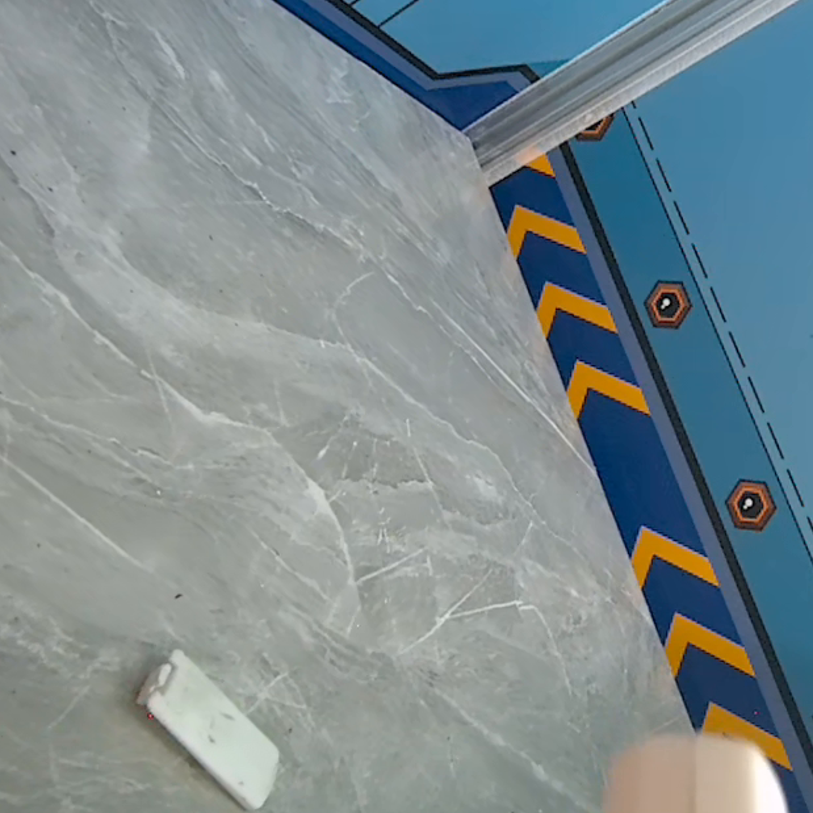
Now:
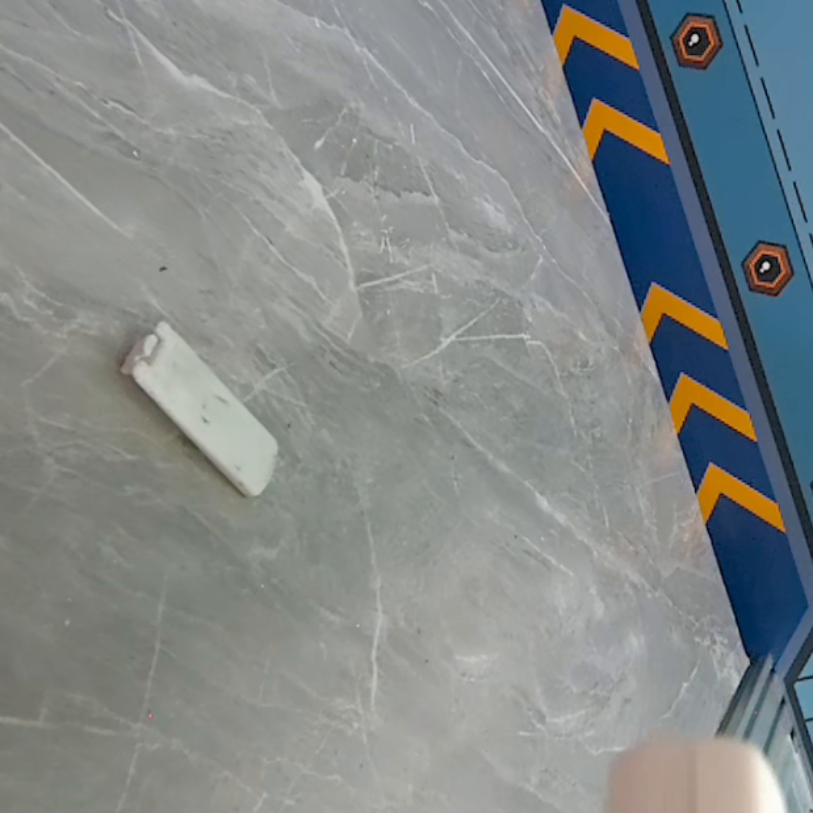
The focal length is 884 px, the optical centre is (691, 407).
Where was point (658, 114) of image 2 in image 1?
[637, 370]
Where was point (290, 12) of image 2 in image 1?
[299, 340]
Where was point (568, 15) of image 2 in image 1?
[550, 290]
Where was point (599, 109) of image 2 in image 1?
[582, 370]
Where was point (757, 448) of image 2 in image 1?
[755, 683]
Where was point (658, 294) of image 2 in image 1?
[648, 538]
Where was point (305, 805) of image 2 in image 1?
out of view
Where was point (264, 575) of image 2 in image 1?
out of view
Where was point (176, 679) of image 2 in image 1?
out of view
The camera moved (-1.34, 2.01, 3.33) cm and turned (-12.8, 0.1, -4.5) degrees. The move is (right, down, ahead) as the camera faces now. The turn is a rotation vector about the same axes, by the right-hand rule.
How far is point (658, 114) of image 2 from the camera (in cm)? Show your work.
Match in image 1: (637, 370)
Lens distortion: small, but non-square pixels can throw off triangulation
Depth ≈ 79.6 cm
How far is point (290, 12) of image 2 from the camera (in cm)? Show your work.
Match in image 1: (299, 340)
Lens distortion: small, but non-square pixels can throw off triangulation
Depth ≈ 41.0 cm
